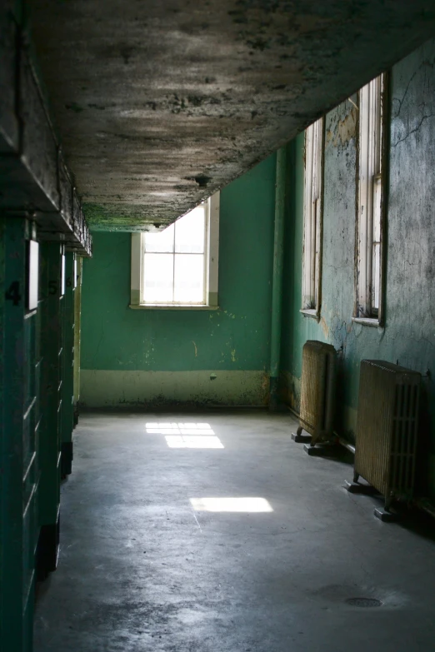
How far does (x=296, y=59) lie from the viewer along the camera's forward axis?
62.7 inches

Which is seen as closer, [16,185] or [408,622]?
[16,185]

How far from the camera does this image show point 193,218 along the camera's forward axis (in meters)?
8.71

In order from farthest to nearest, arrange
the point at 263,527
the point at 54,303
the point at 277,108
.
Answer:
the point at 263,527, the point at 54,303, the point at 277,108

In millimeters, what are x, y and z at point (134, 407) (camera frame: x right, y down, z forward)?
(-1048, 1032, 8602)

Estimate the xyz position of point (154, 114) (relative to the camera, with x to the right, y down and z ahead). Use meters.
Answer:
(-0.20, -0.66, 2.12)

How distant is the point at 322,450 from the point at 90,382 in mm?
3371

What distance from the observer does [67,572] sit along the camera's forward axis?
3.54 m

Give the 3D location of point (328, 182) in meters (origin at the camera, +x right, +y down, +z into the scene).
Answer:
(1.15, -1.48, 7.02)

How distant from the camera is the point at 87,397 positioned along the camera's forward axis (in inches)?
337

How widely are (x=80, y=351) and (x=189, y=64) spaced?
23.0 feet

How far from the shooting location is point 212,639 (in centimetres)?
286

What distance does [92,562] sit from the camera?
369 cm

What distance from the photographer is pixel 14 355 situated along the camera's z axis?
7.33ft

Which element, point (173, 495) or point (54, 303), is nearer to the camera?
point (54, 303)

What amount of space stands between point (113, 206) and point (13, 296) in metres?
2.86

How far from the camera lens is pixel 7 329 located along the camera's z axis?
86.8 inches

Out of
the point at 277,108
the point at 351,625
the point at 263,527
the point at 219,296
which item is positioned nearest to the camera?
the point at 277,108

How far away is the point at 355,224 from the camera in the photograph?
6094 millimetres

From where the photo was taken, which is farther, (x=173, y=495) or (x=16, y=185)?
(x=173, y=495)

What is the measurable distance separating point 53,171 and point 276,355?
6.86m

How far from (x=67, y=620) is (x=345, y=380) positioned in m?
4.01

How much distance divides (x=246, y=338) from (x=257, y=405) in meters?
0.90
